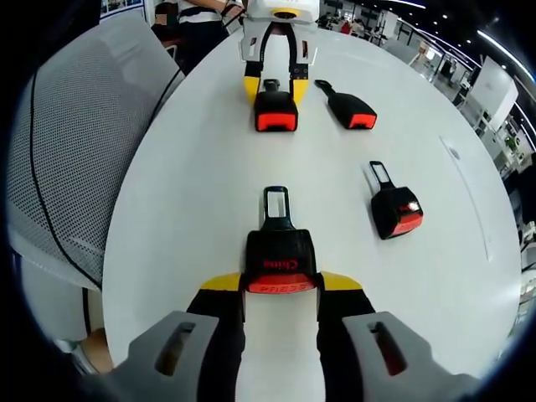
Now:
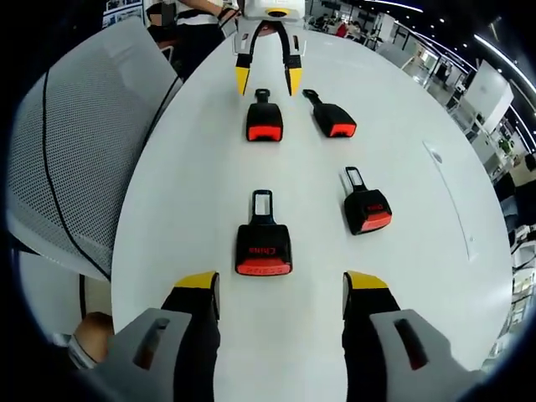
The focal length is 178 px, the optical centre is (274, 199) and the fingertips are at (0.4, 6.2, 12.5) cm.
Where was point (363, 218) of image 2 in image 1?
[396, 221]
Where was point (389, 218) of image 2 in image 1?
[420, 219]
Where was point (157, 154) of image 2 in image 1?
[156, 148]
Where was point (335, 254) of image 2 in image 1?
[364, 262]
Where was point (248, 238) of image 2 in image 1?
[260, 248]
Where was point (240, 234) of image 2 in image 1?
[250, 242]
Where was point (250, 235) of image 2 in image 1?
[263, 244]
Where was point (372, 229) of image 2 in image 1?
[403, 232]
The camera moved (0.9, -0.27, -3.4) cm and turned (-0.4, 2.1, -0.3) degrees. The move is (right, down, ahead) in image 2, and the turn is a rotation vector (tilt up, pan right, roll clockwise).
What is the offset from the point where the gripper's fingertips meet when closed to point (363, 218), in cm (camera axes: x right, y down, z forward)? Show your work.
In image 1: (396, 221)
Lens distortion: too large to triangulate
Depth ≈ 16.9 cm
Right of the camera ≈ 9.3 cm
Down from the camera ≈ 2.0 cm
From the fingertips = (right, down, depth) - fingertips = (9.3, 2.0, 16.9) - (0.4, 6.2, 12.5) = (8.9, -4.2, 4.4) cm
Would closing now pinch that exact spot? no
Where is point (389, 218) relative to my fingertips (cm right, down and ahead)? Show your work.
In image 1: (420, 219)
Lens distortion: too large to triangulate
Depth ≈ 17.2 cm
Right of the camera ≈ 13.0 cm
Down from the camera ≈ 2.1 cm
From the fingertips = (right, down, depth) - fingertips = (13.0, 2.1, 17.2) - (0.4, 6.2, 12.5) = (12.6, -4.1, 4.7) cm
Would closing now pinch that exact spot? no
